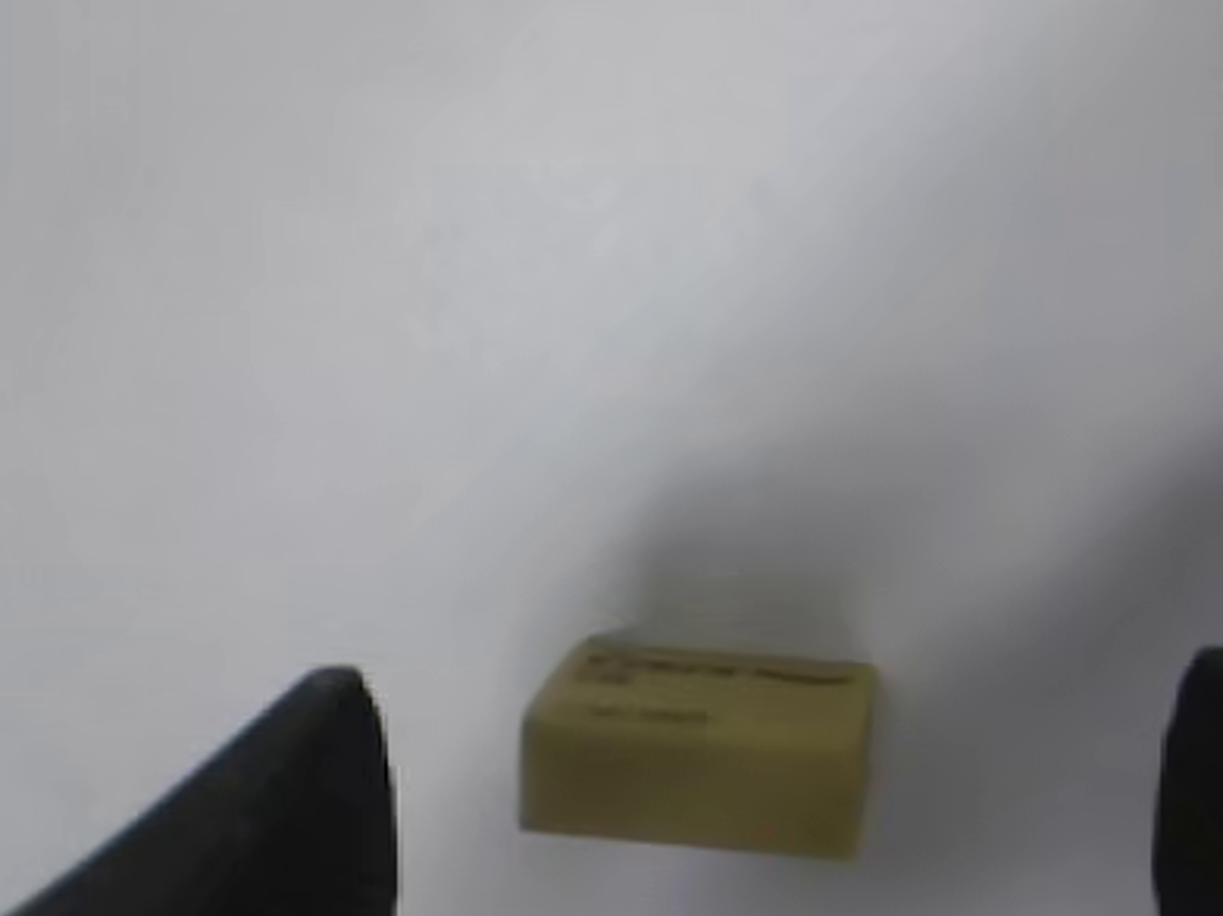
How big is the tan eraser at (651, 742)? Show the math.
Actual span ≈ 3.2 cm
Edge pixels: (523, 731), (869, 763)
Span in the image = √((869 - 523)² + (763 - 731)²) = 347 px
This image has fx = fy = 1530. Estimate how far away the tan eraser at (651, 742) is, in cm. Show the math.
Distance from the camera = focal length × actual span / span in the image = 1530 × 3.2 / 347 = 14.1 cm
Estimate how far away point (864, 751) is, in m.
0.147
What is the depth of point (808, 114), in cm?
14.5
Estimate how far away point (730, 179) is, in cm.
14.7
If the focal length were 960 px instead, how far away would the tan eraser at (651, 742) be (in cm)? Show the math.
Distance from the camera = focal length × actual span / span in the image = 960 × 3.2 / 347 = 8.9 cm
